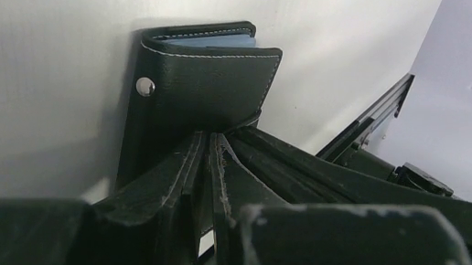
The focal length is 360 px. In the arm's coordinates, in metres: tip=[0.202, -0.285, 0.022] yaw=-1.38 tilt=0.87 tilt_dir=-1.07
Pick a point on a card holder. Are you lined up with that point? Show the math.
Card holder: at (210, 88)
Going straight down, the gripper lands at: (205, 136)
Error right in the image ≈ 0.004 m
Error up in the image ≈ 0.023 m
Image right, in the arm's axes = (cos(yaw), sin(yaw)) = (cos(-1.38), sin(-1.38)) = (0.190, -0.982)
Image up, in the arm's axes = (-sin(yaw), cos(yaw)) = (0.982, 0.190)
Move = error right * image right + error up * image up = 0.004 * (0.190, -0.982) + 0.023 * (0.982, 0.190) = (0.023, 0.000) m
Goal = tip + move = (0.202, -0.285) + (0.023, 0.000) = (0.225, -0.285) m
Length of the move = sqrt(0.023^2 + 0.000^2) = 0.023 m
Lined up (within 0.02 m)? 0.023 >= 0.02, so no
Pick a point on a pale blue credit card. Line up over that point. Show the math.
Pale blue credit card: at (205, 43)
Going straight down, the gripper lands at: (205, 136)
Error right in the image ≈ 0.011 m
Error up in the image ≈ 0.036 m
Image right, in the arm's axes = (cos(yaw), sin(yaw)) = (cos(-1.38), sin(-1.38)) = (0.190, -0.982)
Image up, in the arm's axes = (-sin(yaw), cos(yaw)) = (0.982, 0.190)
Move = error right * image right + error up * image up = 0.011 * (0.190, -0.982) + 0.036 * (0.982, 0.190) = (0.037, -0.004) m
Goal = tip + move = (0.202, -0.285) + (0.037, -0.004) = (0.239, -0.289) m
Length of the move = sqrt(0.037^2 + (-0.004)^2) = 0.037 m
Lined up to begin with (within 0.02 m)? 0.037 >= 0.02, so no
